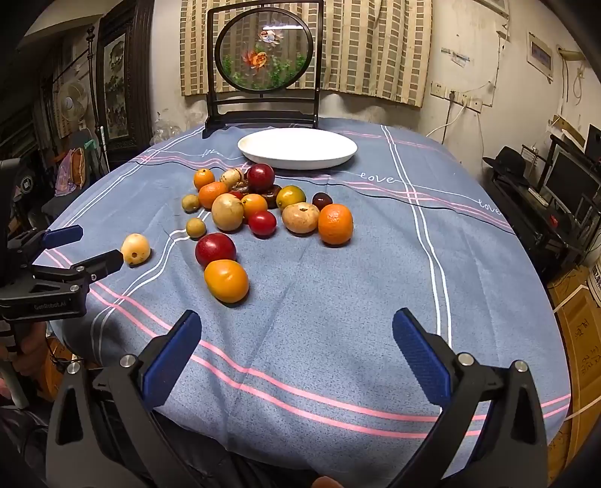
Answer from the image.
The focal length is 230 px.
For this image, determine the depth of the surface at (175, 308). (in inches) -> Approximately 7.2 in.
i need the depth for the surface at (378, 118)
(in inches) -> 43.6 in.
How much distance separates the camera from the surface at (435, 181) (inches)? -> It's roughly 16.0 in from the lens.
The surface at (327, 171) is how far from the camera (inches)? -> 16.5 in from the camera.
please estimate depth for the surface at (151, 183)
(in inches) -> 15.0 in, roughly.
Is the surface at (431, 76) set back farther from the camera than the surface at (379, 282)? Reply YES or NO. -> YES.
